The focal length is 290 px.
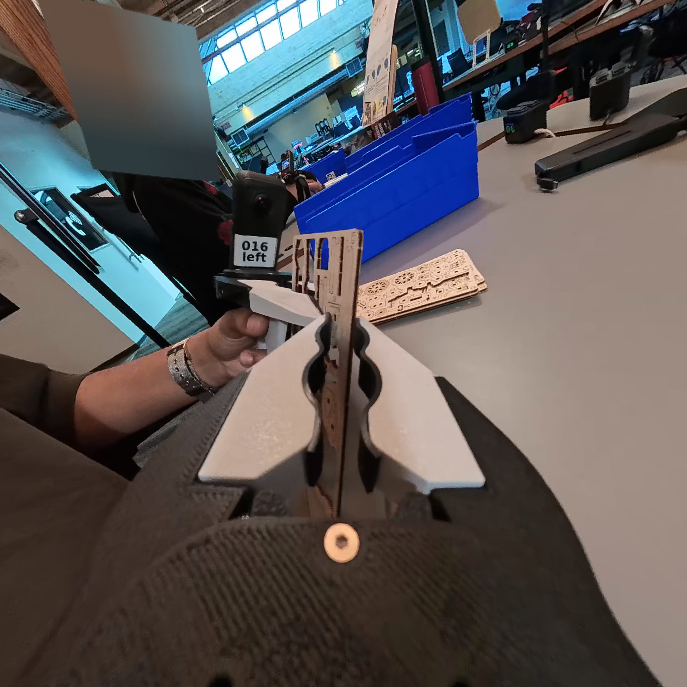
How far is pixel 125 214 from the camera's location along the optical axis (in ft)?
2.951

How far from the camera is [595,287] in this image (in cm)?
22.9

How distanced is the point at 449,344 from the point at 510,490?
20.2 centimetres

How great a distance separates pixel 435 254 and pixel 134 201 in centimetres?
92.1

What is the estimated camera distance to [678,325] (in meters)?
0.179

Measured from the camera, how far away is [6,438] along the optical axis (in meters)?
0.230

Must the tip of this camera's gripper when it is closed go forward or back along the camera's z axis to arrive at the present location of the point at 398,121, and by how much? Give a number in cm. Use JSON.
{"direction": "forward", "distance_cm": 74.5}

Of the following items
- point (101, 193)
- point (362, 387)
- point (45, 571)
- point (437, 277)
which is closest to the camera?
point (362, 387)

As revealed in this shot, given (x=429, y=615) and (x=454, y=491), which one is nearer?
(x=429, y=615)

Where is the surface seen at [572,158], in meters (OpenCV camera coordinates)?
(0.294, -0.237, 0.370)

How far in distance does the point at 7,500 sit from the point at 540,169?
2.103 ft

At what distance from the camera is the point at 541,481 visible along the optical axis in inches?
2.52

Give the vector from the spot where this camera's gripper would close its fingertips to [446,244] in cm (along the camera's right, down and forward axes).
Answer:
(14.2, -12.3, 24.5)

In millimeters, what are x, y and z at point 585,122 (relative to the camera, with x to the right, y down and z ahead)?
(422, -386, 502)

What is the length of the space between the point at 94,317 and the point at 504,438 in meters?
4.436

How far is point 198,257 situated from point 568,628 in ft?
3.444

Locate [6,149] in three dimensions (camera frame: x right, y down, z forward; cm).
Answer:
(-388.2, -223.7, 332.1)

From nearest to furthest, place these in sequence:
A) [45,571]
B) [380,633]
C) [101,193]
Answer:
[380,633] → [45,571] → [101,193]

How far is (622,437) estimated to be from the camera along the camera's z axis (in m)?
0.149

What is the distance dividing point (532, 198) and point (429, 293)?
228 millimetres

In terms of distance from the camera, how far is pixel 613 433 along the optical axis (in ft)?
0.500

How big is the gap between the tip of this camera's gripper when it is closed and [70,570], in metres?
0.248

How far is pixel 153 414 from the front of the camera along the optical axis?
1.145ft

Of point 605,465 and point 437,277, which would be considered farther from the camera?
point 437,277

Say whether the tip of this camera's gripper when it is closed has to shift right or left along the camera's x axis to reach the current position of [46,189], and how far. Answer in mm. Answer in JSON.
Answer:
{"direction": "left", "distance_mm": 3732}

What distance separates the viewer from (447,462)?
6.8 cm

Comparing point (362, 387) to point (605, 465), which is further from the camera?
point (605, 465)
